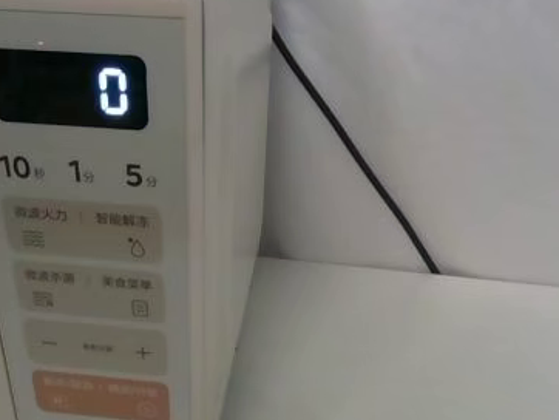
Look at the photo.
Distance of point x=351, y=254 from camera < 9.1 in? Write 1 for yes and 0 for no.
0
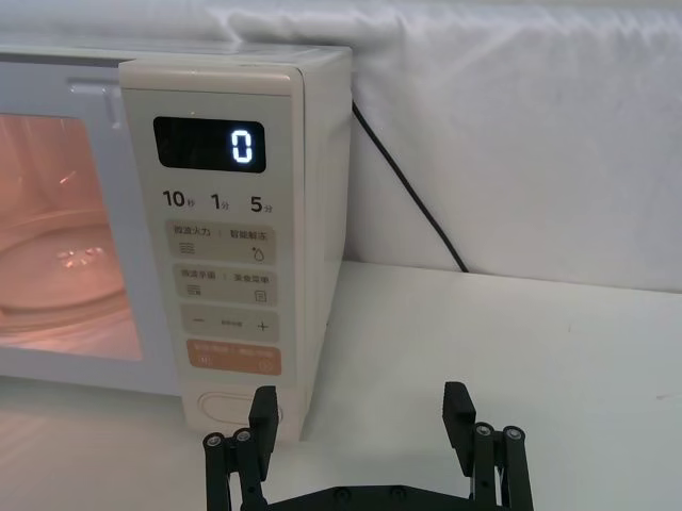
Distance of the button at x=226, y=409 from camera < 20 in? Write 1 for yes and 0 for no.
1
